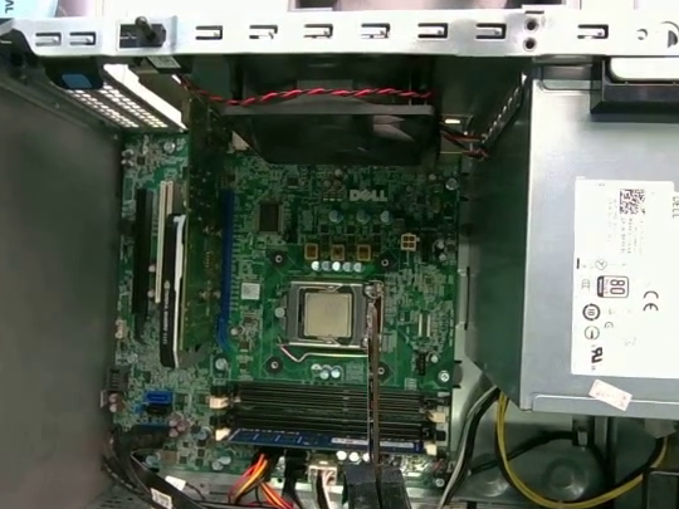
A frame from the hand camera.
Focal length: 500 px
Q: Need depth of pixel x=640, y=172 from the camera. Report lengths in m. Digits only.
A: 0.198
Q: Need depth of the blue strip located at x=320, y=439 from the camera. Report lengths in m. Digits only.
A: 0.329
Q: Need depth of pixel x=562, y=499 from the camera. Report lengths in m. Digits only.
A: 0.333
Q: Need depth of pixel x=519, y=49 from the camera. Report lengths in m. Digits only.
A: 0.191
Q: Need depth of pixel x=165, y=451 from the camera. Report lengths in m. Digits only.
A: 0.350
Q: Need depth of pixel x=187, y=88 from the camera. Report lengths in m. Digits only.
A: 0.264
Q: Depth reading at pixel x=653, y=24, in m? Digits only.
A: 0.187
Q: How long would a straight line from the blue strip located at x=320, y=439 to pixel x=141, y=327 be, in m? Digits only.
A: 0.149
